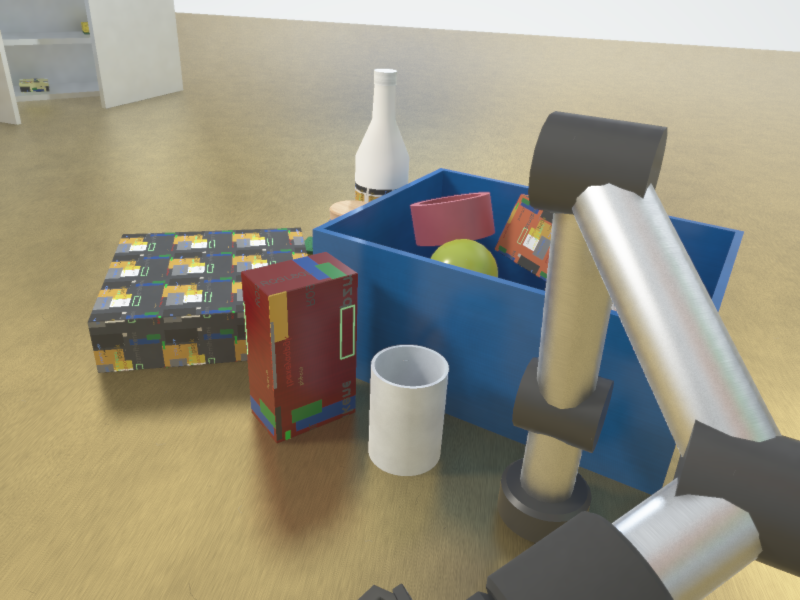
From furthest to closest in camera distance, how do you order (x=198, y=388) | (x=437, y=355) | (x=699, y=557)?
(x=198, y=388), (x=437, y=355), (x=699, y=557)

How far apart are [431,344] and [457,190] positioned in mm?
322

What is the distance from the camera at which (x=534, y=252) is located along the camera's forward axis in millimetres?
746

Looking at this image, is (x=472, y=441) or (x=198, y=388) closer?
(x=472, y=441)

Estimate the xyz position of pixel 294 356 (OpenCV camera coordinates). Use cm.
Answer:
(-9.9, 5.3, 60.1)

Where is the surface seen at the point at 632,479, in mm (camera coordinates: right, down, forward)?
(219, 169, 601)

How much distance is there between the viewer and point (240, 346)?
2.460ft

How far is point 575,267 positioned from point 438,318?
25.9 cm

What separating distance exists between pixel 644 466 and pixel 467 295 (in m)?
0.227

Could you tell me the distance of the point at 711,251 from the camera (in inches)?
30.12

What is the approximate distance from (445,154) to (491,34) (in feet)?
11.192

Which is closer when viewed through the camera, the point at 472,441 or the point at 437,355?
the point at 437,355

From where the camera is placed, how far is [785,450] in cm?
28.5

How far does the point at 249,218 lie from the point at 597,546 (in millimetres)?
1004

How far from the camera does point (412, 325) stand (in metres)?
0.667

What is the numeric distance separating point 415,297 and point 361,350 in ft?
0.355

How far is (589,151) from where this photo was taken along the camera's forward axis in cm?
35.2

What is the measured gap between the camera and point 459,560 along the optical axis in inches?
20.50

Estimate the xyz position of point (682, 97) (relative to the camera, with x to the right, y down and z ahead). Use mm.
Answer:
(1144, -820, 2587)

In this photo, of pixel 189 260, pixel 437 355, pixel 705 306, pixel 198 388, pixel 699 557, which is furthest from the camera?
pixel 189 260

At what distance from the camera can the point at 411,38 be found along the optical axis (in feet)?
13.495

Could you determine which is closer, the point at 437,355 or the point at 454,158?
the point at 437,355

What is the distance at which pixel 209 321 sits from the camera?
72.6cm
